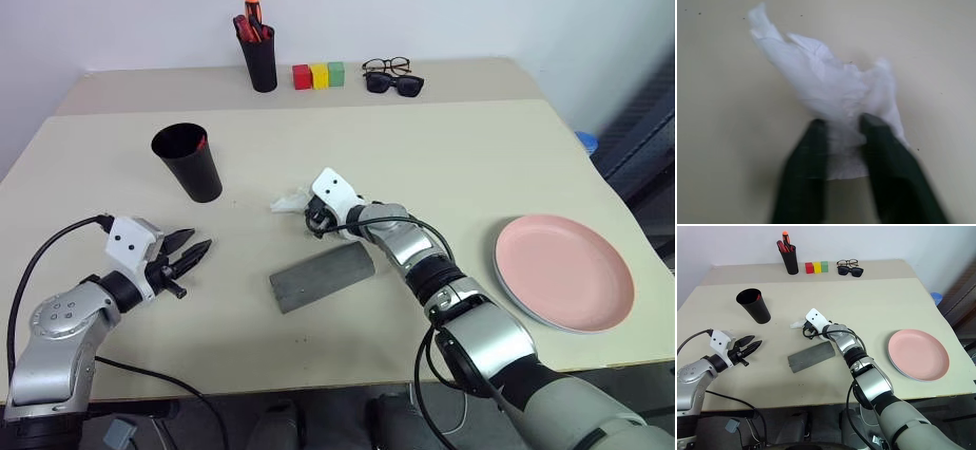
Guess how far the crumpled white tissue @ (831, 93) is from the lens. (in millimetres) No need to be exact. 92
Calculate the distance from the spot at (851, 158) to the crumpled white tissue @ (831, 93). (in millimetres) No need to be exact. 33
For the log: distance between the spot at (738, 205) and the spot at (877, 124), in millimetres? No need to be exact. 67
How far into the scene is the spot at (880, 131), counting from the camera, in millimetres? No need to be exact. 73
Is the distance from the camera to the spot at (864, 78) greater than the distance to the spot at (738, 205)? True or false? true
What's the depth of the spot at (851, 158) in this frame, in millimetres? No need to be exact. 85
